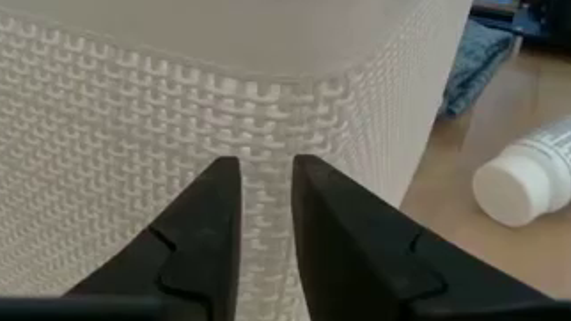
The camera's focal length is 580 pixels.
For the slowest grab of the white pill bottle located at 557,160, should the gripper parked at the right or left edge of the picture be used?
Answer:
Left.
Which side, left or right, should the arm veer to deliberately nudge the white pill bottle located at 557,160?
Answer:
Right.
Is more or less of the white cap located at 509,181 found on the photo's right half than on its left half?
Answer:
More.
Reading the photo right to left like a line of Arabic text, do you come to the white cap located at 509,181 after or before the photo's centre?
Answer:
Before.
